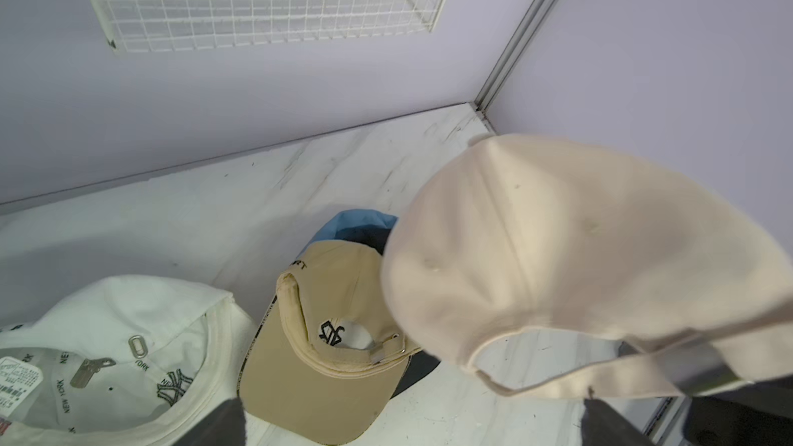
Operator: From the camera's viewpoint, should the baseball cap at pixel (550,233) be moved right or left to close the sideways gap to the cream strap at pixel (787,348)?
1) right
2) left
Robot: 1
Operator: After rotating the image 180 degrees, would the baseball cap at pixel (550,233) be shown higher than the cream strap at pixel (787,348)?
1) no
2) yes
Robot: 1
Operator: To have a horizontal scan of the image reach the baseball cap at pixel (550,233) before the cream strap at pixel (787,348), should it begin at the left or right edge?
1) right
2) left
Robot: 2
